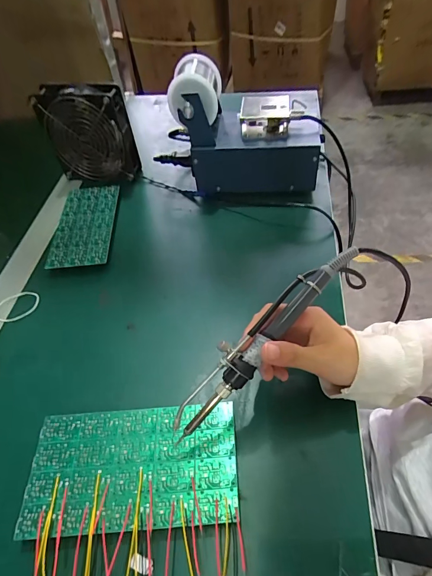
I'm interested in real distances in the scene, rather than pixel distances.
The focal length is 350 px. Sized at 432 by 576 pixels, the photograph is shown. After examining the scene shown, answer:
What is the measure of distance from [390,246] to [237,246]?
4.017 feet

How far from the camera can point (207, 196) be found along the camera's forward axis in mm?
552

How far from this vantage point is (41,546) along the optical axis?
0.241m

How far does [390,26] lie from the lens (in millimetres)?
1859

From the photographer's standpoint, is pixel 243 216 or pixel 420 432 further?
pixel 243 216

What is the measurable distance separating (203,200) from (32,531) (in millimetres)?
454

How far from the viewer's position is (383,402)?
29.7 cm

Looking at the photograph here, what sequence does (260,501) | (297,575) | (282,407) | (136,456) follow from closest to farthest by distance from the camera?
(297,575) < (260,501) < (136,456) < (282,407)

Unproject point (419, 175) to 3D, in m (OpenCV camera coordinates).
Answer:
(1.030, -0.532, 1.808)

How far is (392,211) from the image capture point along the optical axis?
5.316 feet

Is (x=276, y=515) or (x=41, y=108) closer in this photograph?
(x=276, y=515)

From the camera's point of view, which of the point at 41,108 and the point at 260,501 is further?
the point at 41,108

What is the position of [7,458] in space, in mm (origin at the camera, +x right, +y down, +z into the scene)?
(-191, 160, 310)

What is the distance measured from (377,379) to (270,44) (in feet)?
6.314

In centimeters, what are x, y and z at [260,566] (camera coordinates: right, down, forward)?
(3.3, 20.9, 22.0)

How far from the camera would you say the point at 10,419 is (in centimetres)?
33.7

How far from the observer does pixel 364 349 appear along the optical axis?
0.286 metres

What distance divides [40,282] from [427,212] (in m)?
1.694

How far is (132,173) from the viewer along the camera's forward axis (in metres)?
0.613

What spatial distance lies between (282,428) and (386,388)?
0.330 feet

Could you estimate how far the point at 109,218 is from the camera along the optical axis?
1.735 ft

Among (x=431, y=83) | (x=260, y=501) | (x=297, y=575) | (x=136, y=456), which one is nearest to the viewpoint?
(x=297, y=575)

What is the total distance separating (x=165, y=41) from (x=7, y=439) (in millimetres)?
1978
